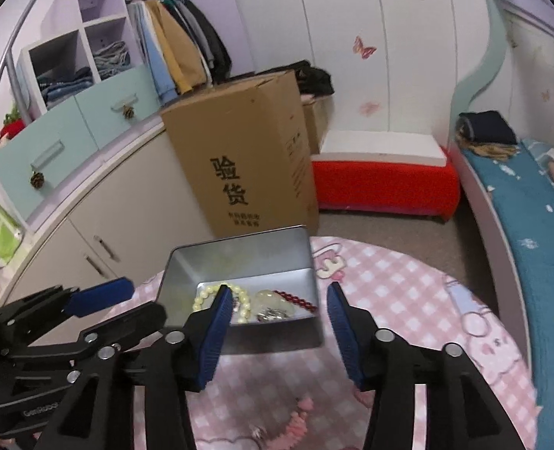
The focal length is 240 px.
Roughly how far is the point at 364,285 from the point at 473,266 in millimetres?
1088

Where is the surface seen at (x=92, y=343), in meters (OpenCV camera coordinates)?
(-0.083, 0.052, 0.074)

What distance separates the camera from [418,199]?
1.064m

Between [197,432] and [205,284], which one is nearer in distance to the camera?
[197,432]

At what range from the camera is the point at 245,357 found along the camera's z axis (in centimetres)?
20.3

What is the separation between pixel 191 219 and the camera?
1.037 metres

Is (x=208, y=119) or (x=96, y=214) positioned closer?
(x=96, y=214)

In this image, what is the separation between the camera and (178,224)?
3.155 feet

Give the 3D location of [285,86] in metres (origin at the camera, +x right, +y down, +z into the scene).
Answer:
(0.031, -0.488, 0.746)

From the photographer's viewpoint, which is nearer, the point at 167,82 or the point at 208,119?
the point at 208,119

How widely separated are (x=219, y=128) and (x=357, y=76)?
0.860 m

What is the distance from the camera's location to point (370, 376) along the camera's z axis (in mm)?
58

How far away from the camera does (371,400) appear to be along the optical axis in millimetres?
147

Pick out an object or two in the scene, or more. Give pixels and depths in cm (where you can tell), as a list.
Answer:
- pale yellow bead bracelet [203,296]
- dark red bead bracelet [299,299]
- open silver tin [242,254]: 24.5 cm
- pink trinket [293,422]: 14.4 cm

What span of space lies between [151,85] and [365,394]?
3.798 feet

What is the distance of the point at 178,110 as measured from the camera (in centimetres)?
72.0

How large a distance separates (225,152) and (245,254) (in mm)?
641

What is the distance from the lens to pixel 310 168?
1.069 metres
